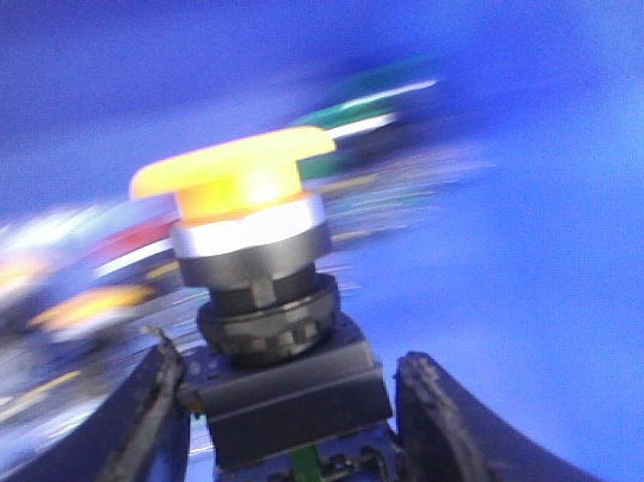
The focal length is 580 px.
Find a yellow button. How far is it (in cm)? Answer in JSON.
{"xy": [228, 180], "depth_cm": 9.9}
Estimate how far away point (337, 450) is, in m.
0.101
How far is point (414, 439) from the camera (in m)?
0.095
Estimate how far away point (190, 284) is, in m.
0.104
